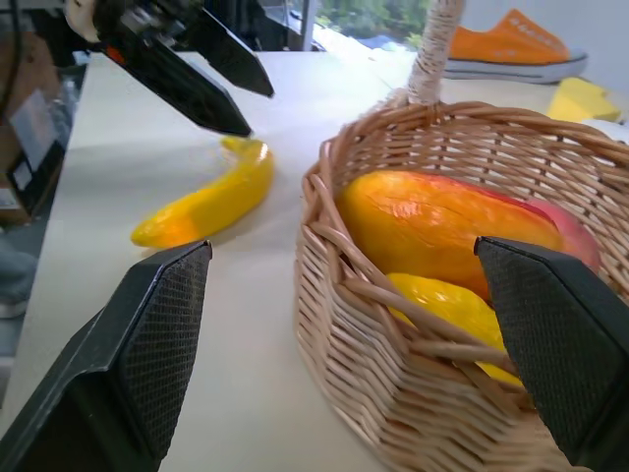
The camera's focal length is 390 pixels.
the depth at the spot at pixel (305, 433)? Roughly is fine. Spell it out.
one hundred eighty-five millimetres
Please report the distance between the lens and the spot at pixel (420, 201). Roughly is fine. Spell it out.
one hundred seventy-nine millimetres
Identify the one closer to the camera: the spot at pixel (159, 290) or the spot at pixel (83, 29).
the spot at pixel (159, 290)
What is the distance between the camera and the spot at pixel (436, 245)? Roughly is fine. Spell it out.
one hundred seventy-five millimetres
